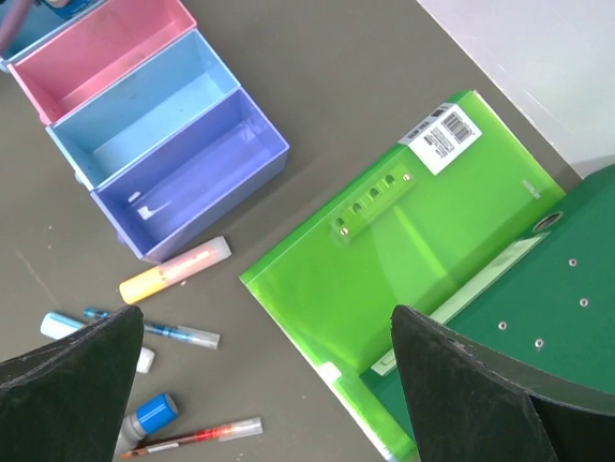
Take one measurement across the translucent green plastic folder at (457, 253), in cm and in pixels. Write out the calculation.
Real span ≈ 31.7 cm
Edges: (318, 373), (548, 177)
Apparent span = √((548 − 318)² + (373 − 177)²) = 302 px
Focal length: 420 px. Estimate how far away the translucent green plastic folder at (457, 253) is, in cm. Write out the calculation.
Depth = focal length × real span / apparent span = 420 × 31.7 / 302 = 44.1 cm
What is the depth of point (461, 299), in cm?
38.0
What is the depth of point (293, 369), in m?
0.424
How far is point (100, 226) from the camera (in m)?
0.444
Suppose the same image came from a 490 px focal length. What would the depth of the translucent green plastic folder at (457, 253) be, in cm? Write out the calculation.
Depth = focal length × real span / apparent span = 490 × 31.7 / 302 = 51.4 cm
